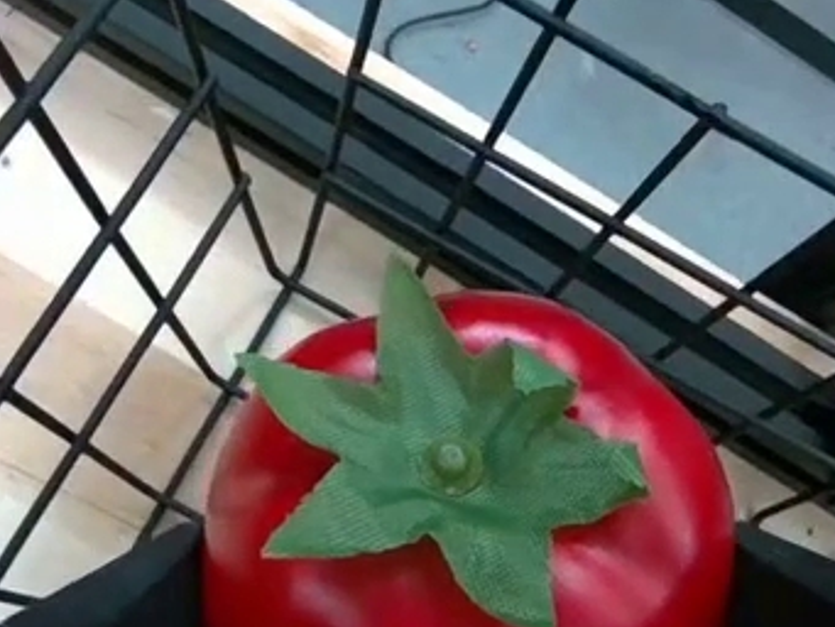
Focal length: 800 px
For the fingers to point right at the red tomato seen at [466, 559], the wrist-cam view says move up.
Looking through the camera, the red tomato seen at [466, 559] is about 3.0 inches away.
